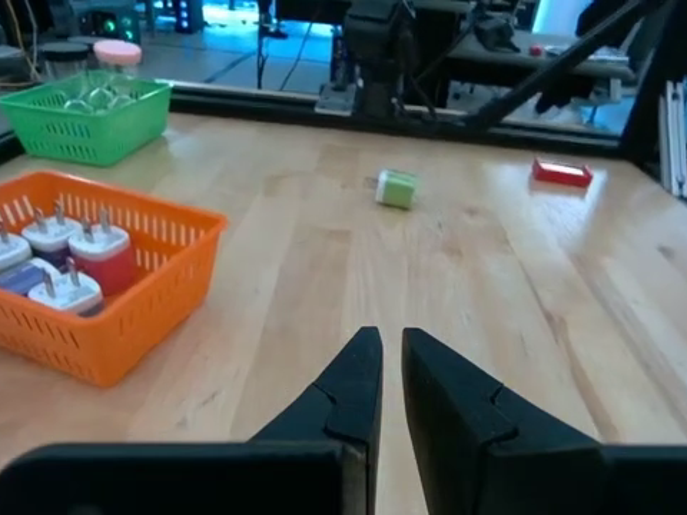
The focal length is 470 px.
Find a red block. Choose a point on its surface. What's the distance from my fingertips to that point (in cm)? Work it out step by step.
Where the fingertips would meet: pixel (388, 344), depth ~ 11.0 cm
Red block: pixel (550, 172), depth ~ 53.1 cm
Ahead = object depth - fingertip depth = 53.1 - 11.0 = 42.1 cm
Right of the fingertips ~ 22.5 cm
Down from the fingertips ~ -12.3 cm
Total distance = sqrt(ahead**2 + right**2 + down**2) = sqrt(42.1**2 + 22.5**2 + (-12.3)**2) = 49.3 cm
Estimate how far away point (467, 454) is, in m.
0.064
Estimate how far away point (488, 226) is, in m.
0.423
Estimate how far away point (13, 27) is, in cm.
341.4
